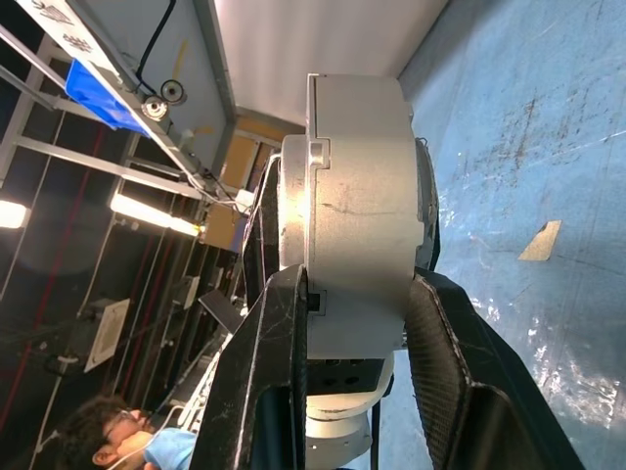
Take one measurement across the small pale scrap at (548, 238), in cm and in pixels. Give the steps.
Actual size ≈ 2.7 cm
Edges: (530, 261), (561, 222)
Size in pixels = √((561 - 530)² + (261 - 222)²) = 50 px
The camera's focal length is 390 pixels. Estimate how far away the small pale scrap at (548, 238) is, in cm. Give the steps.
Depth = focal length × actual size / size in pixels = 390 × 2.7 / 50 = 21.1 cm
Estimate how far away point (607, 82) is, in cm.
22.0
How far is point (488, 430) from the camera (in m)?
0.06
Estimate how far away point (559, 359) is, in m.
0.19
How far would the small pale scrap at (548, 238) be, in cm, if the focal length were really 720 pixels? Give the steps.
Depth = focal length × actual size / size in pixels = 720 × 2.7 / 50 = 38.9 cm
